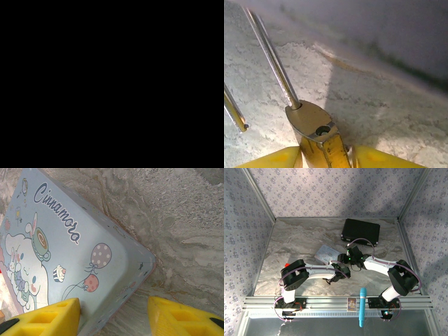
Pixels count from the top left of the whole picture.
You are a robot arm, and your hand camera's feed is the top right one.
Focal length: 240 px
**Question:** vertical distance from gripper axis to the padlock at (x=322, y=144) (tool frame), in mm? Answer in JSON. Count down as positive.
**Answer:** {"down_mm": -13}

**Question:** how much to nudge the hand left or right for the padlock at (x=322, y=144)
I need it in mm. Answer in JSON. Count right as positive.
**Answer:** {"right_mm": -1}

